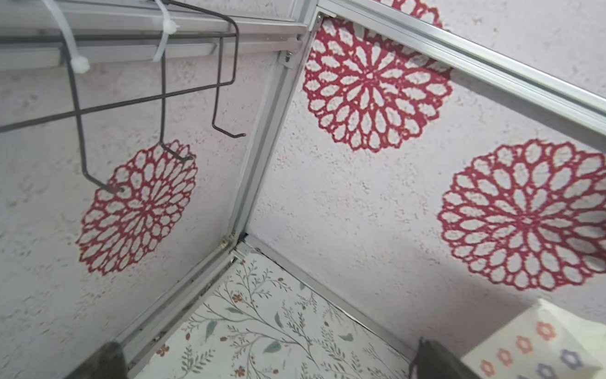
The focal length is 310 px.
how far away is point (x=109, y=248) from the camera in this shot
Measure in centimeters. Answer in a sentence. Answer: Point (x=109, y=248) appears at a camera distance of 32.7 centimeters.
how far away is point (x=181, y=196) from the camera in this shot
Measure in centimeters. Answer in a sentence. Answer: Point (x=181, y=196) appears at a camera distance of 40.7 centimeters.
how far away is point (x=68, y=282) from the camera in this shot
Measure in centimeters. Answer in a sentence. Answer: Point (x=68, y=282) appears at a camera distance of 29.6 centimeters.
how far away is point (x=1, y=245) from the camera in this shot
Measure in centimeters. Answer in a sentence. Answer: Point (x=1, y=245) appears at a camera distance of 21.2 centimeters.
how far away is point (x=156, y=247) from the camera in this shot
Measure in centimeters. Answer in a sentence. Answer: Point (x=156, y=247) appears at a camera distance of 41.5 centimeters.
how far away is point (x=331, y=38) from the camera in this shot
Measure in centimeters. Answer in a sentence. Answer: Point (x=331, y=38) appears at a camera distance of 45.6 centimeters.
